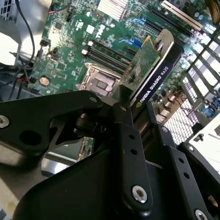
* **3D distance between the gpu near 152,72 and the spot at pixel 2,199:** 10.1 centimetres
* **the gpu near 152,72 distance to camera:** 12.3 centimetres
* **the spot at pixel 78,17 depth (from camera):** 34.0 centimetres
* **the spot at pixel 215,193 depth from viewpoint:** 8.5 centimetres
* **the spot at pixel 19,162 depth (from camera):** 6.6 centimetres
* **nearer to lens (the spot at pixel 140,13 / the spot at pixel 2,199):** the spot at pixel 2,199
